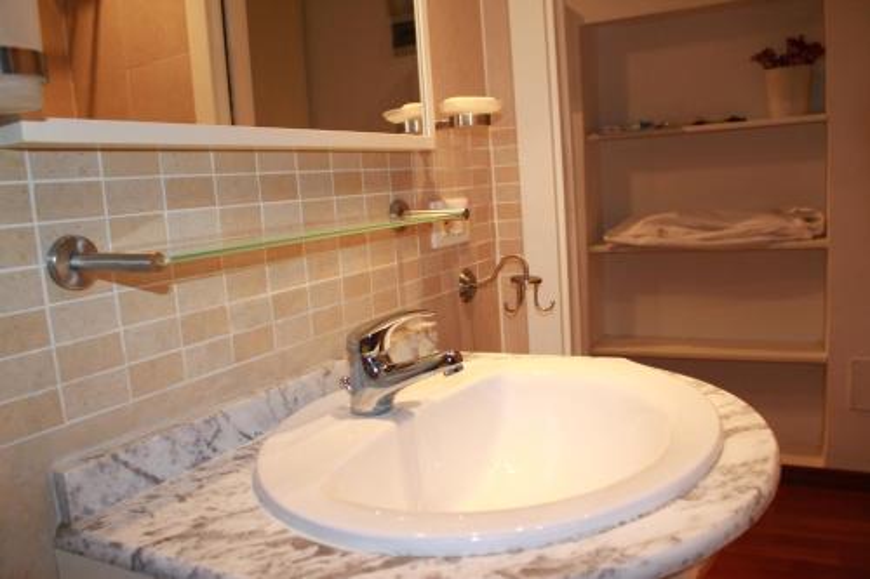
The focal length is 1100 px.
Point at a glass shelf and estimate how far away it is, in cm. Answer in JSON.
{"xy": [188, 249], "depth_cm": 108.7}
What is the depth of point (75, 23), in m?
1.08
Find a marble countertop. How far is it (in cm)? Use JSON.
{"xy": [270, 550], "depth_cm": 92.5}
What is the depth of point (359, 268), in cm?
147.4
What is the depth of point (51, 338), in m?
1.04
